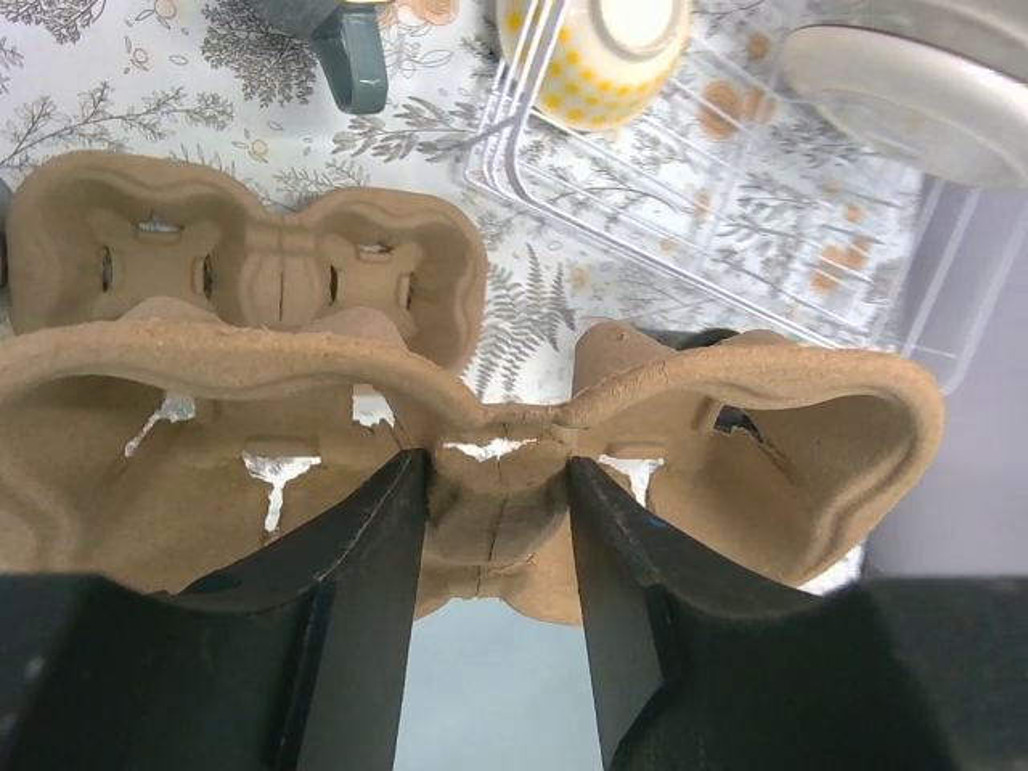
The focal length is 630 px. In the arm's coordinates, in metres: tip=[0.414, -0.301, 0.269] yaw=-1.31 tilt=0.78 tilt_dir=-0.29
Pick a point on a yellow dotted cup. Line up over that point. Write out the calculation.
Yellow dotted cup: pixel (619, 48)
Where the gripper would land: (495, 467)
Error right in the image ≈ 0.160 m
Error up in the image ≈ 0.152 m
Image right, in the arm's axes = (cos(yaw), sin(yaw)) = (cos(-1.31), sin(-1.31)) = (0.258, -0.966)
Image up, in the arm's axes = (-sin(yaw), cos(yaw)) = (0.966, 0.258)
Move = error right × image right + error up × image up = 0.160 × (0.258, -0.966) + 0.152 × (0.966, 0.258) = (0.188, -0.115) m
New position = tip + move = (0.414, -0.301) + (0.188, -0.115) = (0.602, -0.416) m
Distance to move = √(0.188² + (-0.115)²) = 0.220 m
Lined up to begin with (within 0.02 m)? 0.220 ≥ 0.02, so no
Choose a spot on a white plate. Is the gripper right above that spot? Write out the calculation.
White plate: pixel (929, 108)
Where the gripper would land: (495, 467)
Error right in the image ≈ 0.308 m
Error up in the image ≈ 0.124 m
Image right, in the arm's axes = (cos(yaw), sin(yaw)) = (cos(-1.31), sin(-1.31)) = (0.258, -0.966)
Image up, in the arm's axes = (-sin(yaw), cos(yaw)) = (0.966, 0.258)
Move = error right × image right + error up × image up = 0.308 × (0.258, -0.966) + 0.124 × (0.966, 0.258) = (0.199, -0.266) m
New position = tip + move = (0.414, -0.301) + (0.199, -0.266) = (0.613, -0.567) m
Distance to move = √(0.199² + (-0.266)²) = 0.332 m
Lined up (within 0.02 m)? 0.332 ≥ 0.02, so no
